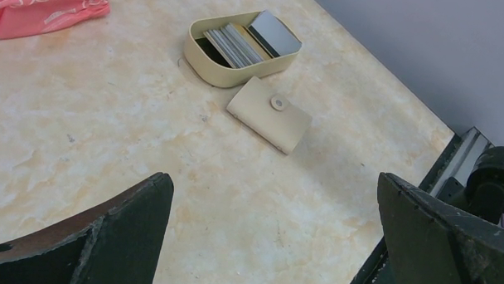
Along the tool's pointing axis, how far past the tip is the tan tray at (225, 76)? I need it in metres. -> 0.288 metres
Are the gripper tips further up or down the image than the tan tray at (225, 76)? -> down
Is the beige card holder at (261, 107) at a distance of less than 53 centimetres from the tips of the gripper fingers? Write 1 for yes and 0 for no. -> 1
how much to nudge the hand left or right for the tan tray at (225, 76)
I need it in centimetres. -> left by 6.6 centimetres
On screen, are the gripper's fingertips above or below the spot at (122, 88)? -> below
